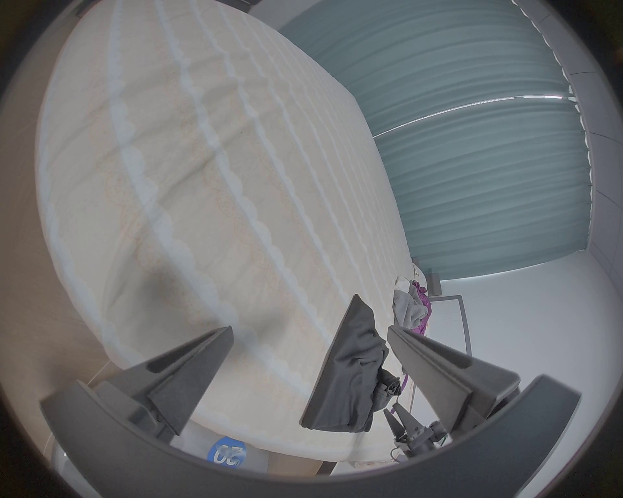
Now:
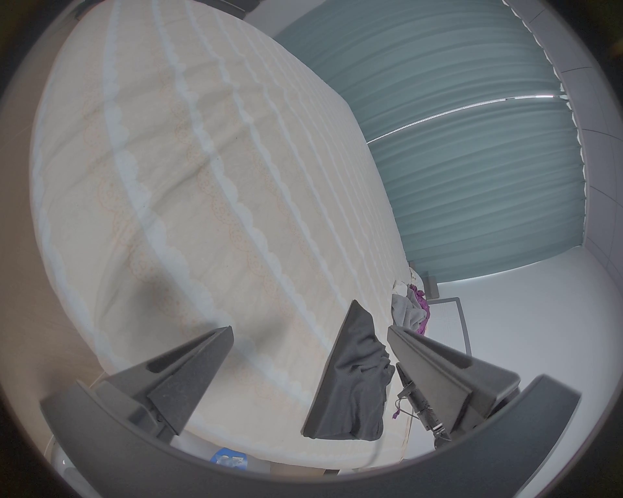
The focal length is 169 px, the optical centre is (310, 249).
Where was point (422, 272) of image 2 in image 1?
[425, 268]
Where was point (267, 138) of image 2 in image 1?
[272, 132]
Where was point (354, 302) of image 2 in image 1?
[356, 296]
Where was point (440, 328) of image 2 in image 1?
[441, 325]
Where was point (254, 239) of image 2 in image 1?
[258, 232]
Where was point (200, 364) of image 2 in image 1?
on the gripper
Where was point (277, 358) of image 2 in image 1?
[279, 349]
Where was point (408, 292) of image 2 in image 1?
[410, 288]
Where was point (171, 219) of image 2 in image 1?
[178, 212]
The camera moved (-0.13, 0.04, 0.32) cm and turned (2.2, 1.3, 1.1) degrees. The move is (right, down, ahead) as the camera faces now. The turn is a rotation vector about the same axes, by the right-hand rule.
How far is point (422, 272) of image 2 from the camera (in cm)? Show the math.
Same point in image 1: (425, 268)
Lens distortion: too large to triangulate
Depth ≈ 175.3 cm
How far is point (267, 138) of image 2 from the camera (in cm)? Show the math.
Same point in image 1: (272, 132)
Lens distortion: too large to triangulate
Depth ≈ 20.0 cm
